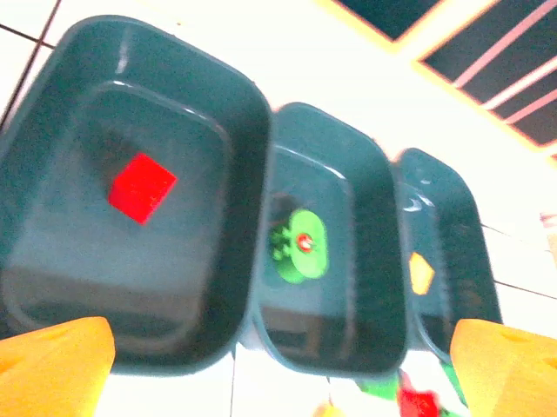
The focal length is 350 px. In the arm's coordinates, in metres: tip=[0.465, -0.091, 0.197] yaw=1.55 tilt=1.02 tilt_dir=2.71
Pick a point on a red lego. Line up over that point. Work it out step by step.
Red lego: at (141, 187)
Spot straight below the gripper: (143, 354)
Error right in the image ≈ -0.020 m
Error up in the image ≈ 0.108 m
Image right, in the arm's axes = (cos(yaw), sin(yaw)) = (cos(1.55), sin(1.55)) = (0.021, 1.000)
Image up, in the arm's axes = (-sin(yaw), cos(yaw)) = (-1.000, 0.021)
Move = error right * image right + error up * image up = -0.020 * (0.021, 1.000) + 0.108 * (-1.000, 0.021) = (-0.108, -0.018) m
Goal = tip + move = (0.465, -0.091) + (-0.108, -0.018) = (0.357, -0.109) m
Length of the move = sqrt((-0.108)^2 + (-0.018)^2) = 0.109 m
Lined up to begin with (within 0.02 m)? 0.109 >= 0.02, so no
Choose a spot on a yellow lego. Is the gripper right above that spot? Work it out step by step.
Yellow lego: at (421, 271)
Spot straight below the gripper: (143, 354)
Error right in the image ≈ 0.319 m
Error up in the image ≈ 0.101 m
Image right, in the arm's axes = (cos(yaw), sin(yaw)) = (cos(1.55), sin(1.55)) = (0.021, 1.000)
Image up, in the arm's axes = (-sin(yaw), cos(yaw)) = (-1.000, 0.021)
Move = error right * image right + error up * image up = 0.319 * (0.021, 1.000) + 0.101 * (-1.000, 0.021) = (-0.094, 0.321) m
Goal = tip + move = (0.465, -0.091) + (-0.094, 0.321) = (0.371, 0.230) m
Length of the move = sqrt((-0.094)^2 + 0.321^2) = 0.334 m
Lined up (within 0.02 m)? 0.334 >= 0.02, so no
